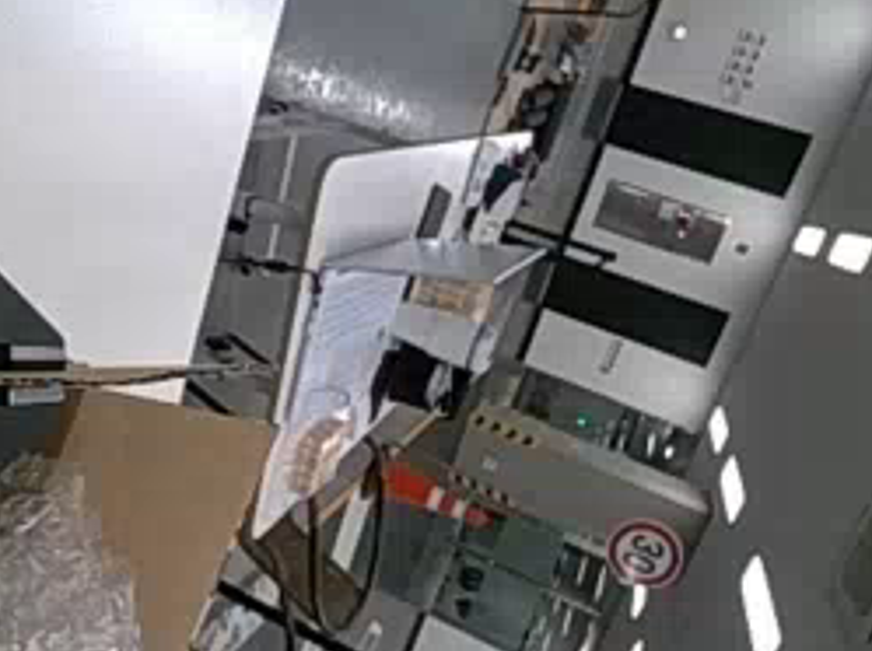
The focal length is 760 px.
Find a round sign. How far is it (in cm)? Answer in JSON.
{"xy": [649, 554], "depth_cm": 474.5}
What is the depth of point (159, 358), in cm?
52.0
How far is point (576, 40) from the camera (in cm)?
514.5
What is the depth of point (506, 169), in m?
1.671
